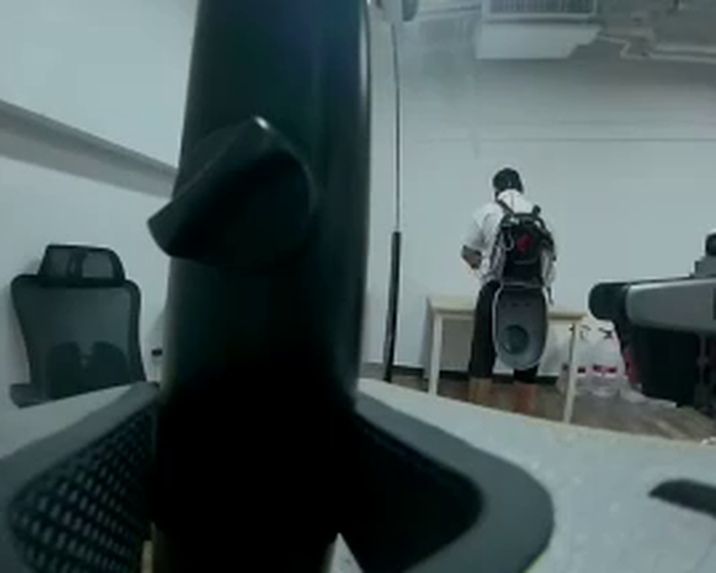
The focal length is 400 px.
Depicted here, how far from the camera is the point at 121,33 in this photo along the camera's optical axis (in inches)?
53.15

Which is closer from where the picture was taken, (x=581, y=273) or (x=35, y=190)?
(x=35, y=190)

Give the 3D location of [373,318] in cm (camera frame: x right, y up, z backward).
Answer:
(14.9, -29.4, -387.5)

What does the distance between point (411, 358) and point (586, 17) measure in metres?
3.198

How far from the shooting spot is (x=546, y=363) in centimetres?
366.6

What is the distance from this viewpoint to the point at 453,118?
12.053 ft

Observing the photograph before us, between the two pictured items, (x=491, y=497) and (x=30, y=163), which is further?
(x=30, y=163)

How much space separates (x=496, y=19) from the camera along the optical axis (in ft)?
9.119

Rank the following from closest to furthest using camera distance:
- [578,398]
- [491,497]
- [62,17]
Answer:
[491,497] < [62,17] < [578,398]

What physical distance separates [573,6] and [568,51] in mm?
546

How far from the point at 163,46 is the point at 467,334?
320.2 cm

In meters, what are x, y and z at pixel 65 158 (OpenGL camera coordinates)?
(-1.136, 0.469, -1.244)

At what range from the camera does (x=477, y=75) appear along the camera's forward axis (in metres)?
3.607

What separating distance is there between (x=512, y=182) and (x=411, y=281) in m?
1.416

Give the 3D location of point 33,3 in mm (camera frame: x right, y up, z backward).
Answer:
(-1101, 971, -869)

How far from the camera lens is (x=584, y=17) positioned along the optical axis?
2710 mm

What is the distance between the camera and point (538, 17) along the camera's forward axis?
2737 millimetres

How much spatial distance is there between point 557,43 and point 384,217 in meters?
2.161

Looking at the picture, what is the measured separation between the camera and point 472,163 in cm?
369.6

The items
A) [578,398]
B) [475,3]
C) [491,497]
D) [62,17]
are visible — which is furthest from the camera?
[578,398]

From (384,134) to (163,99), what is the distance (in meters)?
2.383

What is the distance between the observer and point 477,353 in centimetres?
272.9

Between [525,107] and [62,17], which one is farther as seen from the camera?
[525,107]
